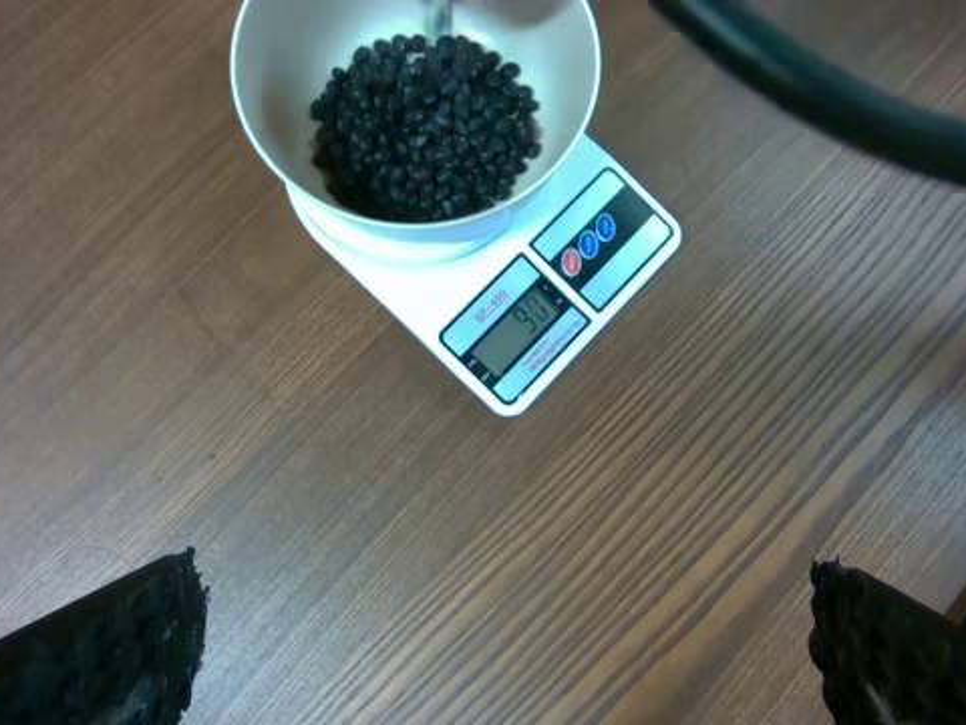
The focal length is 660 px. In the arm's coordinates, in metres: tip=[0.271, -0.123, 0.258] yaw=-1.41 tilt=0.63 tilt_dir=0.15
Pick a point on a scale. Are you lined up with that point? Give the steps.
Scale: at (504, 301)
Spot straight below the gripper: (514, 510)
Gap right in the picture ≈ -0.007 m
Gap up in the picture ≈ 0.114 m
Picture right, in the arm's axes = (cos(yaw), sin(yaw)) = (cos(-1.41), sin(-1.41)) = (0.160, -0.987)
Picture up, in the arm's axes = (-sin(yaw), cos(yaw)) = (0.987, 0.160)
Move = gap right × picture right + gap up × picture up = -0.007 × (0.160, -0.987) + 0.114 × (0.987, 0.160) = (0.111, 0.025) m
Goal = tip + move = (0.271, -0.123) + (0.111, 0.025) = (0.382, -0.098) m
Length of the move = √(0.111² + 0.025²) = 0.114 m
Lined up (within 0.02 m)? 0.114 ≥ 0.02, so no
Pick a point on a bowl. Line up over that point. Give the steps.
Bowl: at (298, 37)
Spot straight below the gripper: (514, 510)
Gap right in the picture ≈ -0.111 m
Gap up in the picture ≈ 0.234 m
Picture right, in the arm's axes = (cos(yaw), sin(yaw)) = (cos(-1.41), sin(-1.41)) = (0.160, -0.987)
Picture up, in the arm's axes = (-sin(yaw), cos(yaw)) = (0.987, 0.160)
Move = gap right × picture right + gap up × picture up = -0.111 × (0.160, -0.987) + 0.234 × (0.987, 0.160) = (0.213, 0.147) m
Goal = tip + move = (0.271, -0.123) + (0.213, 0.147) = (0.484, 0.024) m
Length of the move = √(0.213² + 0.147²) = 0.259 m
Lined up already (within 0.02 m)? 0.259 ≥ 0.02, so no
